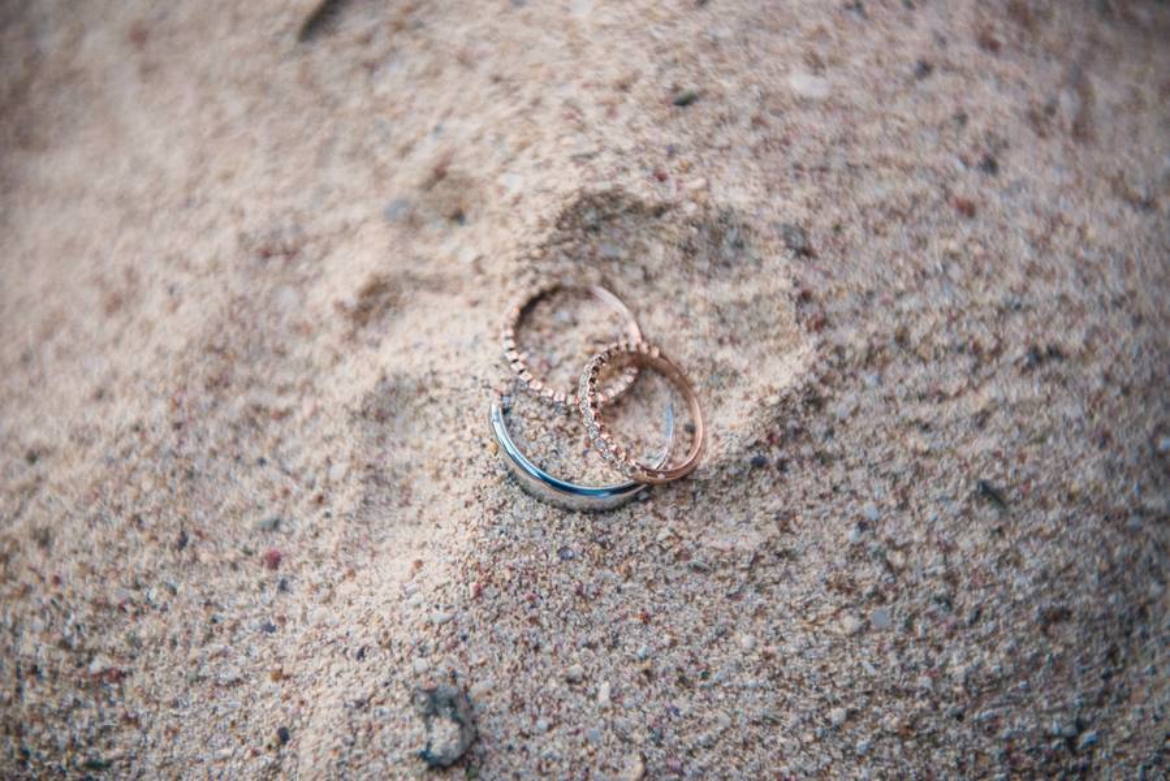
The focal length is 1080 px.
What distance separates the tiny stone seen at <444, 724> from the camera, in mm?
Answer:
128 millimetres
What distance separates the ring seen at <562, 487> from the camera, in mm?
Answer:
137 millimetres
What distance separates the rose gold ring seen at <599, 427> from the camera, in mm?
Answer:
140 millimetres
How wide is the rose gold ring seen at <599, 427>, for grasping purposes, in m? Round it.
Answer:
0.02 metres
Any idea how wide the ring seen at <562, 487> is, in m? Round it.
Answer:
0.02 metres
